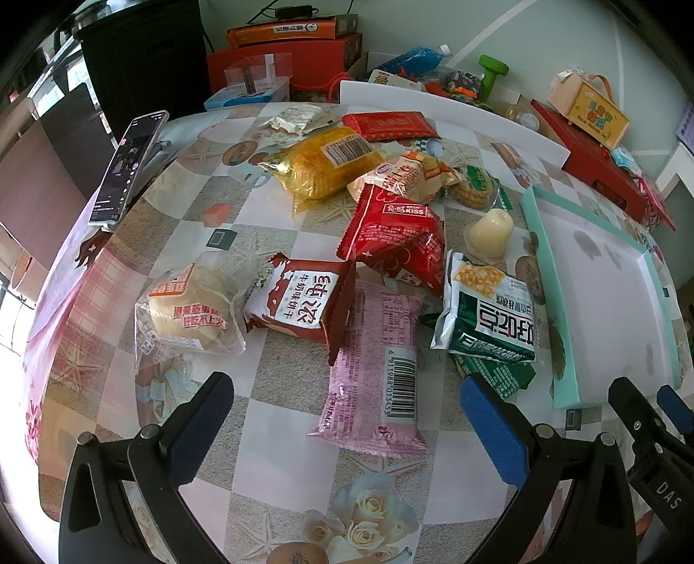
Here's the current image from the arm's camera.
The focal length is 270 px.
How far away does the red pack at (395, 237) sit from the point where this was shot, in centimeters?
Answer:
It's roughly 15.1 cm from the lens.
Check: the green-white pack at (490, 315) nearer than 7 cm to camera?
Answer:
no
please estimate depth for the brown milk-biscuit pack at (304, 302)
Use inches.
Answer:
The depth is 5.3 in.
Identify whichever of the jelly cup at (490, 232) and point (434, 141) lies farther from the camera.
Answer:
Point (434, 141) is more distant.
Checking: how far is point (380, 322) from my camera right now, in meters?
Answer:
Point (380, 322) sits about 0.143 m away.
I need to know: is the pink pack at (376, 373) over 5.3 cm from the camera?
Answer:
yes
